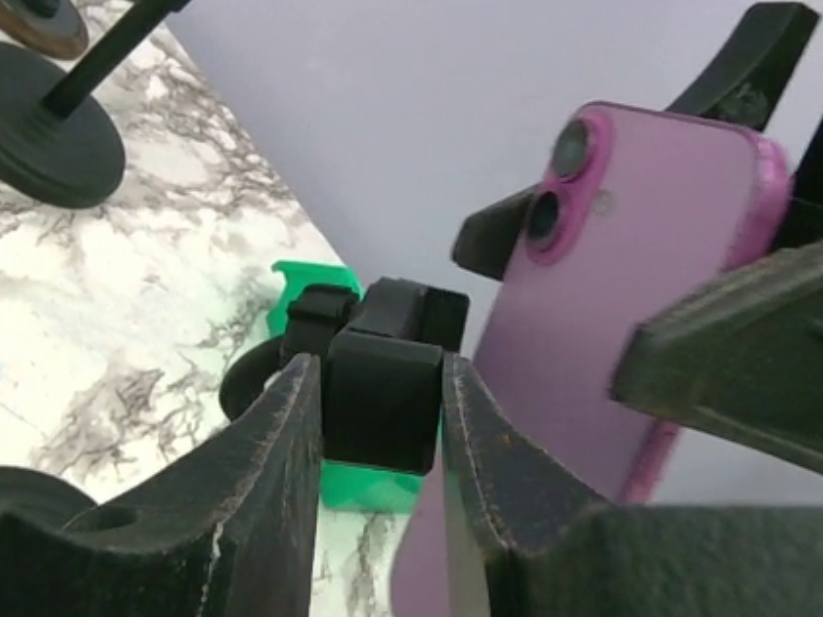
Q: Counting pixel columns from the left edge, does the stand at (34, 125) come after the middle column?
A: no
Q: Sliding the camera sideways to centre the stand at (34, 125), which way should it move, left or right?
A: left
